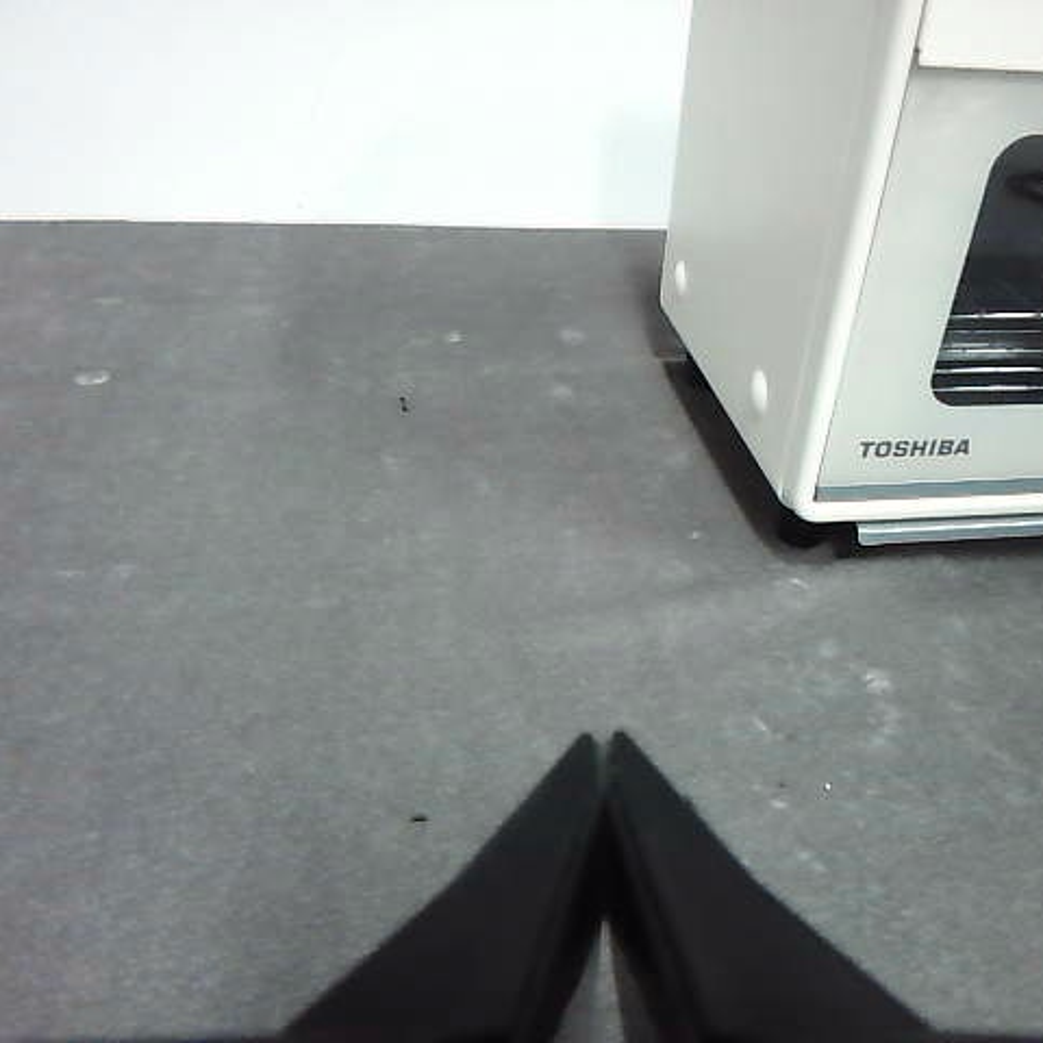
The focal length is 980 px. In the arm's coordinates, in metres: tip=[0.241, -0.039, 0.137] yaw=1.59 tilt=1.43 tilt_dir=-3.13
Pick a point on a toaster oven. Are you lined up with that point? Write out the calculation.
Toaster oven: at (807, 285)
Where the gripper would land, going straight down: below the picture
Offset right in the picture ≈ 0.066 m
Offset up in the picture ≈ 0.226 m
Picture right, in the arm's axes = (cos(yaw), sin(yaw)) = (cos(1.59), sin(1.59)) = (-0.019, 1.000)
Picture up, in the arm's axes = (-sin(yaw), cos(yaw)) = (-1.000, -0.019)
Move = offset right × picture right + offset up × picture up = 0.066 × (-0.019, 1.000) + 0.226 × (-1.000, -0.019) = (-0.227, 0.062) m
Target = tip + move = (0.241, -0.039) + (-0.227, 0.062) = (0.014, 0.023) m
Length of the move = √((-0.227)² + 0.062²) = 0.235 m
Lined up (within 0.02 m)? 0.235 ≥ 0.02, so no
